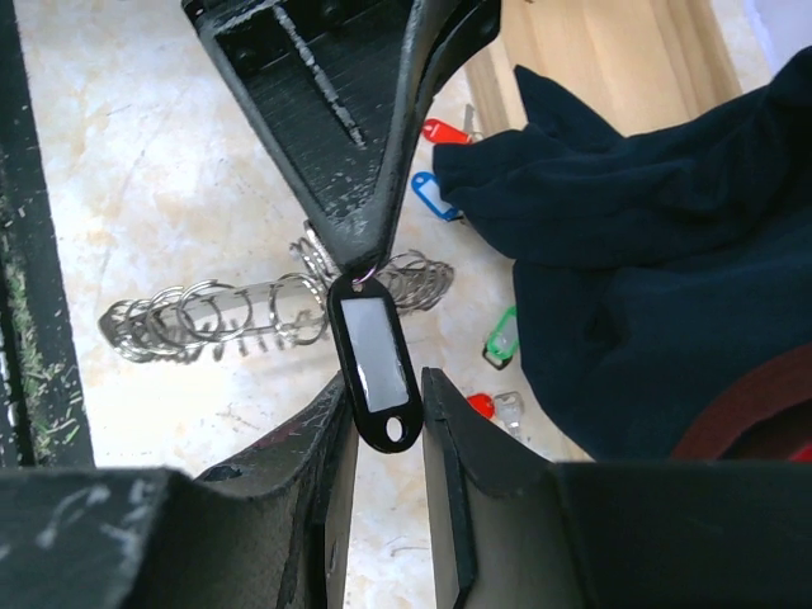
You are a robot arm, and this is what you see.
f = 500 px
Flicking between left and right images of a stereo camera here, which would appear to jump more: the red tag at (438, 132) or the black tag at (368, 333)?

the black tag

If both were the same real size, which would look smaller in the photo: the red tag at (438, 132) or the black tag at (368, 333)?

the red tag

